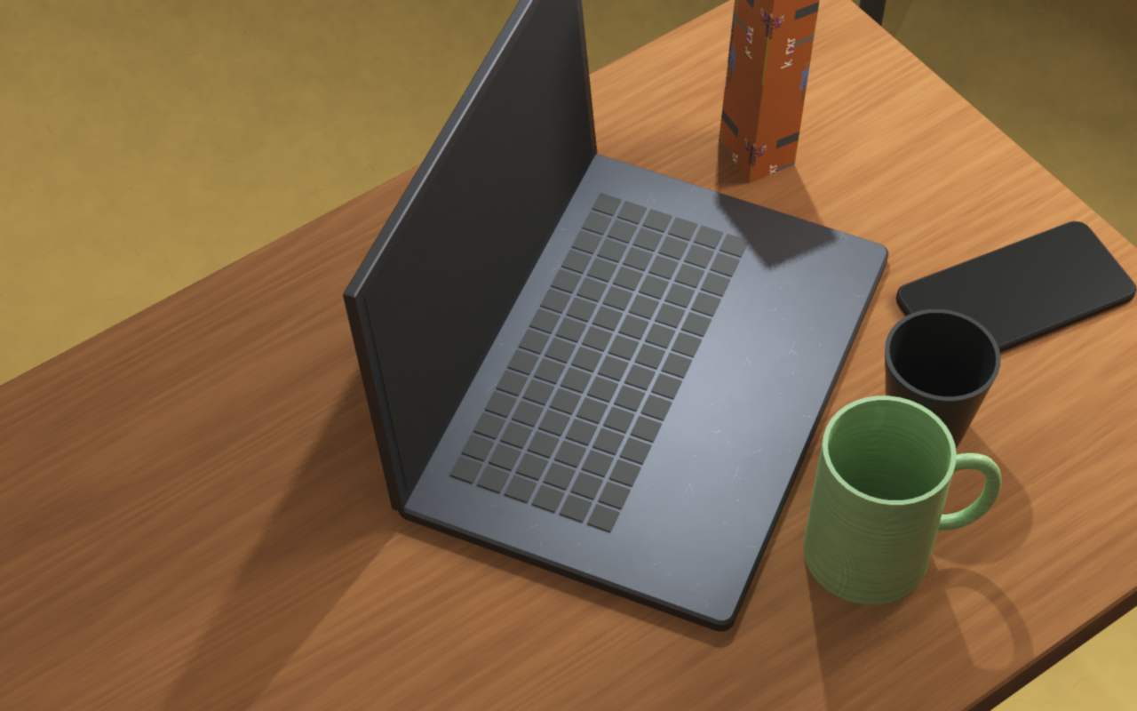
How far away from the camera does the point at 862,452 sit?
1522 mm

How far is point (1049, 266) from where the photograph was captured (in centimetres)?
168.3

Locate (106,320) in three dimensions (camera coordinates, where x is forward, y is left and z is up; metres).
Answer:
(2.508, 0.478, 0.036)

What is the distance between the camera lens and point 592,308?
164.2 cm

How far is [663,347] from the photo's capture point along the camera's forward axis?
63.97 inches

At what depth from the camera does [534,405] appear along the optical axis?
1591mm

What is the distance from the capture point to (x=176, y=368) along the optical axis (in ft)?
5.307

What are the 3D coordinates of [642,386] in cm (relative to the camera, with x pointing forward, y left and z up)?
(160.3, -4.9, -2.0)

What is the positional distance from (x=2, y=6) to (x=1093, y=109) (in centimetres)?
124.9

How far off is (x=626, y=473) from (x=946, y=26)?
1.388 metres

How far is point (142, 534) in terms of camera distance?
5.040 feet

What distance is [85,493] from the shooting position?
155.4 cm

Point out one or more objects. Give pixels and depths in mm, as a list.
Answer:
- cup (942,365): 1596 mm
- phone (1028,285): 1672 mm

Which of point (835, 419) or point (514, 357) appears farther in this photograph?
point (514, 357)

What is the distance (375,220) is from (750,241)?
0.263 metres

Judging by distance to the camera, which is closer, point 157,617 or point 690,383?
point 157,617

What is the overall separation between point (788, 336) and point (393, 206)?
0.975ft
